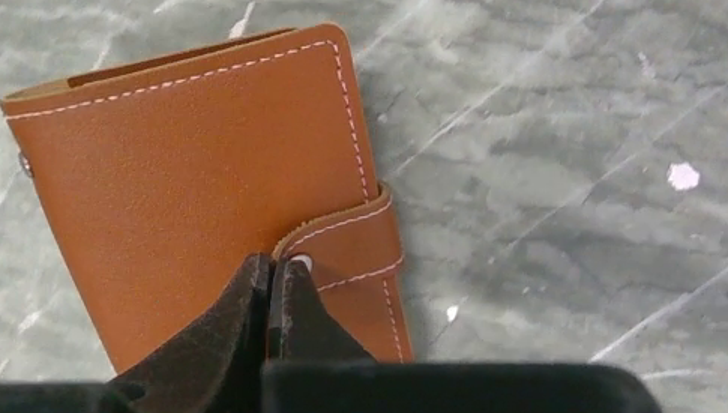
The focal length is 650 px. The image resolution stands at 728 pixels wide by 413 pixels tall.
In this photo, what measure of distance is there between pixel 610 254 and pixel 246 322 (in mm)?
111

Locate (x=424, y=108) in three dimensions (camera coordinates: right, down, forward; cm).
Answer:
(1.5, -2.5, 16.8)

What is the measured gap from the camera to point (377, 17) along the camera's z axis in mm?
162

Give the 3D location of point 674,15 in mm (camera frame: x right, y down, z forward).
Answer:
(72, -44, 157)

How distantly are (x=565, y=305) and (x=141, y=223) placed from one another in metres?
0.11

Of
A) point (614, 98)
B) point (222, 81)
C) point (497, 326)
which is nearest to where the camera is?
point (222, 81)

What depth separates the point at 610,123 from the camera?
166mm

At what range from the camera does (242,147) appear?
0.15 m

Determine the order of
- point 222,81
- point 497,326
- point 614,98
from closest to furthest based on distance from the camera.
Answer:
point 222,81 → point 614,98 → point 497,326

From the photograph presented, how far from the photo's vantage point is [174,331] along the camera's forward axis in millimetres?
167

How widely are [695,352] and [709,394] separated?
14 mm

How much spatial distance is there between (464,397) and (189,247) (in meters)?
0.13

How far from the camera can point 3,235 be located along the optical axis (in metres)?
0.19

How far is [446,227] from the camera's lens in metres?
0.18

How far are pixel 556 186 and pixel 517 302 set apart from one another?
34 mm

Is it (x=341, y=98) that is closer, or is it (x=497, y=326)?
(x=341, y=98)

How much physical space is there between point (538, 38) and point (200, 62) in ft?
0.27

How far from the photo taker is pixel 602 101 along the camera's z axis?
0.17 meters

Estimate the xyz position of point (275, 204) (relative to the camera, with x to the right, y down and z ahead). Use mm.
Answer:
(-22, 0, 155)

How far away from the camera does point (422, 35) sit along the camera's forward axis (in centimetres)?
16.2

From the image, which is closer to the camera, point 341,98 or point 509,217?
point 341,98

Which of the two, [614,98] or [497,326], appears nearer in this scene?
[614,98]

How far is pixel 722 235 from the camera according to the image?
0.569 feet
